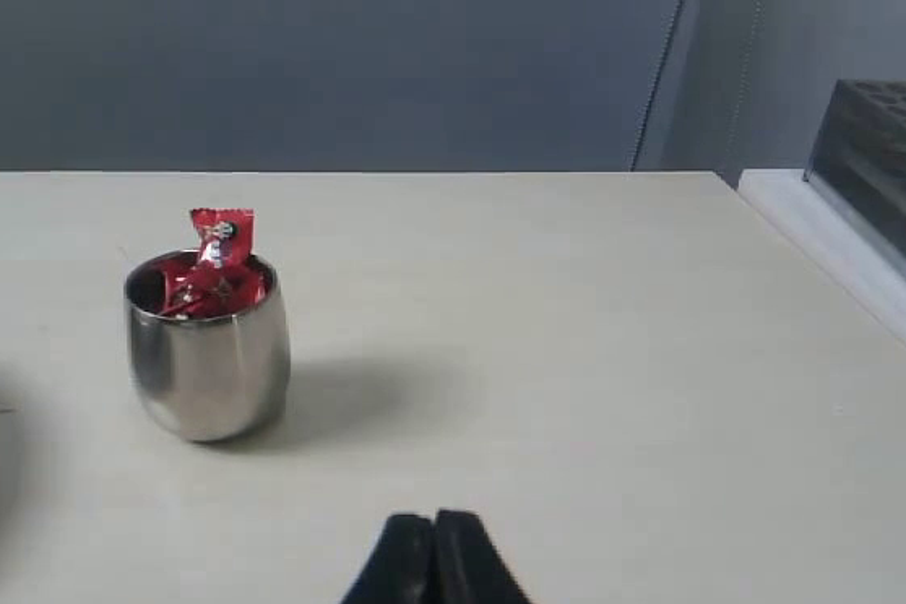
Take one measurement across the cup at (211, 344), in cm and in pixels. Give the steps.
Real size ~ 6.9 cm
Opposite edges: (128, 350), (287, 340)
Size in the image = sqrt((287 - 128)**2 + (350 - 340)**2) = 159 px
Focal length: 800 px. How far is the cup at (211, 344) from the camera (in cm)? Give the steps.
Depth = focal length * real size / size in the image = 800 * 6.9 / 159 = 34.7 cm
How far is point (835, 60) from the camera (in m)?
0.84
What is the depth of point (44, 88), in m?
0.88
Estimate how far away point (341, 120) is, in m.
0.97
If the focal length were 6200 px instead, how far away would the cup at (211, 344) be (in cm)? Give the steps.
Depth = focal length * real size / size in the image = 6200 * 6.9 / 159 = 269.1 cm
